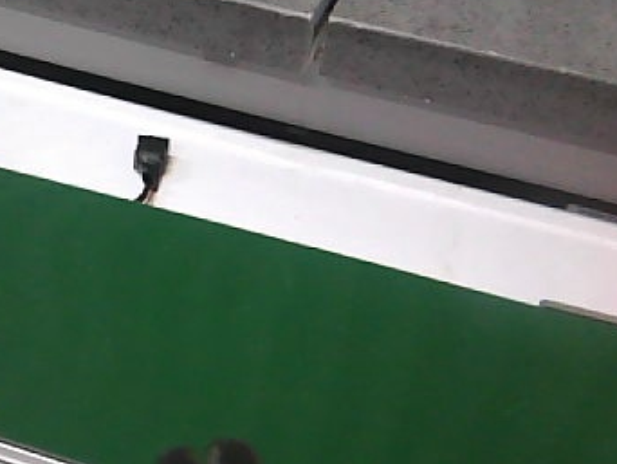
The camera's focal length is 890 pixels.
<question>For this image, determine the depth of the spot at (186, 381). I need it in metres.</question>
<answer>About 0.347 m.</answer>
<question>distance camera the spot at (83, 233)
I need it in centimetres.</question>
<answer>About 40.2 cm.</answer>
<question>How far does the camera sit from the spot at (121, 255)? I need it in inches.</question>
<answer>About 15.5 in.</answer>
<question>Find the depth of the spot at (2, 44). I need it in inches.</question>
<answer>About 24.2 in.</answer>
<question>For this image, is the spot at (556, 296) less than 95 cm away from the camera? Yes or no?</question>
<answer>Yes.</answer>
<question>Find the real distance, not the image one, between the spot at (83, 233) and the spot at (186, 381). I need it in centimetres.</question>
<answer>About 9.8 cm.</answer>
